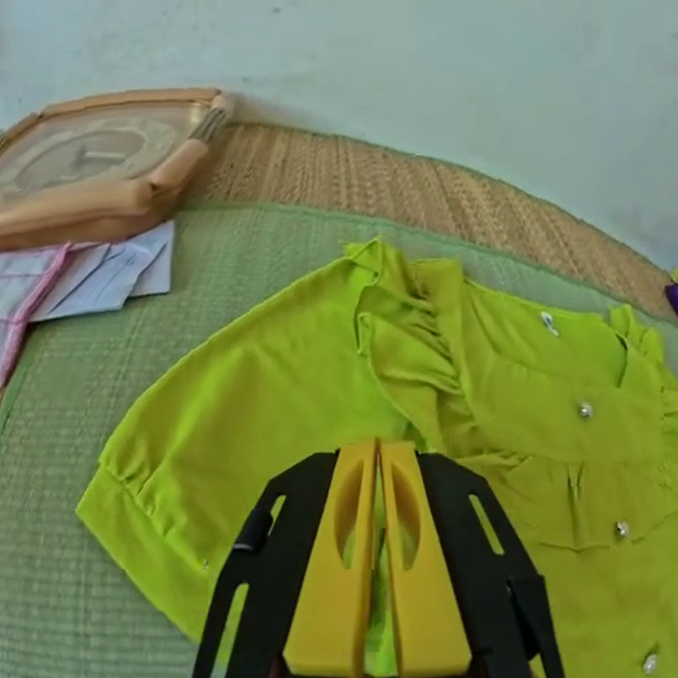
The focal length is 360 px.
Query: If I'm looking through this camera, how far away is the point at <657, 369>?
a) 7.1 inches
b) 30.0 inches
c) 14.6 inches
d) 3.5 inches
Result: c)
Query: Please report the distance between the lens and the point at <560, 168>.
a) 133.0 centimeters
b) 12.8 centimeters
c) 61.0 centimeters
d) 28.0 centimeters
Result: c)
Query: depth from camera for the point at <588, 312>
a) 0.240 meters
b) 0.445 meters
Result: b)
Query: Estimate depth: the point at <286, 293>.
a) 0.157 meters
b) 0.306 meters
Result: b)
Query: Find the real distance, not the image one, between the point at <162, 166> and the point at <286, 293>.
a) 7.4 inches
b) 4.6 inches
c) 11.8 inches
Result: a)
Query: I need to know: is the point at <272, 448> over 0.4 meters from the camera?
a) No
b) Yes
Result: a)
